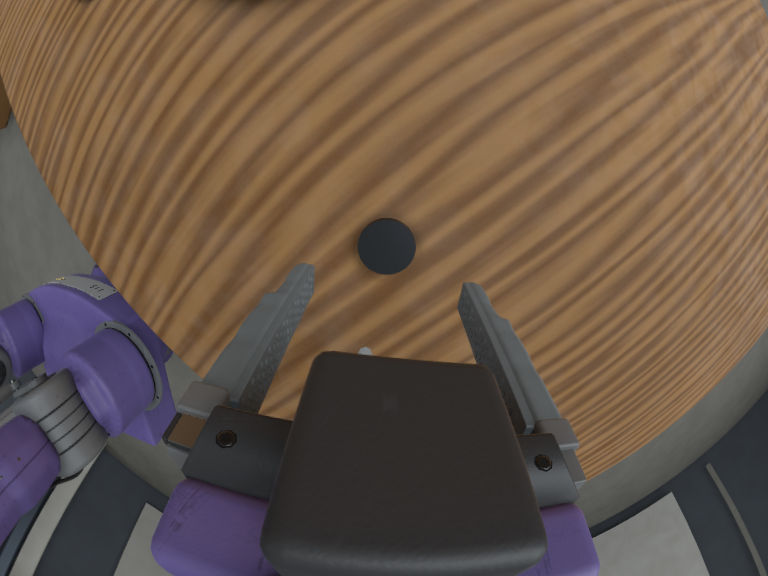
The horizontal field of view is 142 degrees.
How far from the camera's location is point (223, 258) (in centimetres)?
24.4

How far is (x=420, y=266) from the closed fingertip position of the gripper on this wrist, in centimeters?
8.1

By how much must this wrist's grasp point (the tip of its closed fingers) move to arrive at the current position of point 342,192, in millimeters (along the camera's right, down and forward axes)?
(-33, -70, 50)

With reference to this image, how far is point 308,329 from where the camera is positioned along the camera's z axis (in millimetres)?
273

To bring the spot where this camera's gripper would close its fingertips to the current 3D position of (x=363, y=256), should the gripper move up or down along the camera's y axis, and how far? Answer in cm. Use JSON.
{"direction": "up", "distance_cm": 2.3}

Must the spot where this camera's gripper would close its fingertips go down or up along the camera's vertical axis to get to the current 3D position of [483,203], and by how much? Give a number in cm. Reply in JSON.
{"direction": "up", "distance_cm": 6.3}

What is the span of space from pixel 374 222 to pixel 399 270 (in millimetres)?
42

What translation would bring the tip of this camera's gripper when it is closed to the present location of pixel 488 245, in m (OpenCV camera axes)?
(0.081, -0.033, 0.065)

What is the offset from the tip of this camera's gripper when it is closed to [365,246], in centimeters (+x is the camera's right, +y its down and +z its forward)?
(-1.6, -3.1, 6.2)

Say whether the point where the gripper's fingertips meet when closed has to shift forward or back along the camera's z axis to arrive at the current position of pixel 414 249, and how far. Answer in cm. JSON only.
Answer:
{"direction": "forward", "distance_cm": 6.2}

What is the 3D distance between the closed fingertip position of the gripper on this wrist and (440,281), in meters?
0.091

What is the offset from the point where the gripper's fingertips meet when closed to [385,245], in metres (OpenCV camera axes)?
(-0.001, -0.031, 0.062)

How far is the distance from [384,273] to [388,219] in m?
0.043

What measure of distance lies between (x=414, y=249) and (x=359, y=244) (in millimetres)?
42

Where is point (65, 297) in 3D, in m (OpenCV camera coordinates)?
(-0.567, 0.017, 0.340)

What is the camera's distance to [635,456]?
6.060 ft

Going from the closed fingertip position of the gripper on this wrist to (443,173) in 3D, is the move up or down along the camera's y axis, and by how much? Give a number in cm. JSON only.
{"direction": "up", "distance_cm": 8.2}

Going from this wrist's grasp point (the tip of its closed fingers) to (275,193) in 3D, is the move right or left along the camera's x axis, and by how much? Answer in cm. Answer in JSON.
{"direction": "left", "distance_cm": 8.5}

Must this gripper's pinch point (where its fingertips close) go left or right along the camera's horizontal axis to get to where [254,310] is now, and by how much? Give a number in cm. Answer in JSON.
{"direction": "left", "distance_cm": 5.3}

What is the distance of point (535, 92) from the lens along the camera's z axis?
0.586ft
